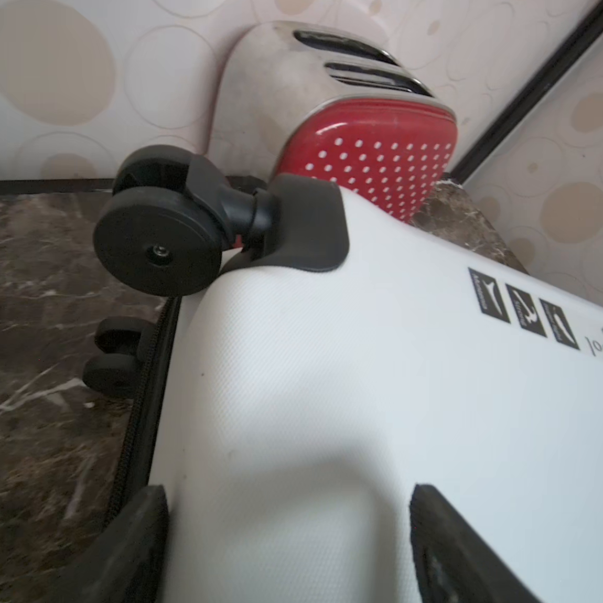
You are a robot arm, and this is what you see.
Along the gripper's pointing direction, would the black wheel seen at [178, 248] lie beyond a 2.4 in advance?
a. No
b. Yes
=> b. Yes
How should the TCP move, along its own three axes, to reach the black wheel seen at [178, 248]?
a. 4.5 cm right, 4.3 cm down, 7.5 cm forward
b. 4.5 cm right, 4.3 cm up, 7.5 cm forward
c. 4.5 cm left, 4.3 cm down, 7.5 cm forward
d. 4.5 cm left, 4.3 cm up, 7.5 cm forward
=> d. 4.5 cm left, 4.3 cm up, 7.5 cm forward
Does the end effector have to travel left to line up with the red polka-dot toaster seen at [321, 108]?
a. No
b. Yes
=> a. No
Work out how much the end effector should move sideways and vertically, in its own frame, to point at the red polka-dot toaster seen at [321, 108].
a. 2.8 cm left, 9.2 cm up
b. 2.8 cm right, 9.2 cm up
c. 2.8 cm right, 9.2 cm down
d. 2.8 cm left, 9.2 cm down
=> b. 2.8 cm right, 9.2 cm up
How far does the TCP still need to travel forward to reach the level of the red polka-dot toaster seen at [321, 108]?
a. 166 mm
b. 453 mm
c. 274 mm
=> c. 274 mm
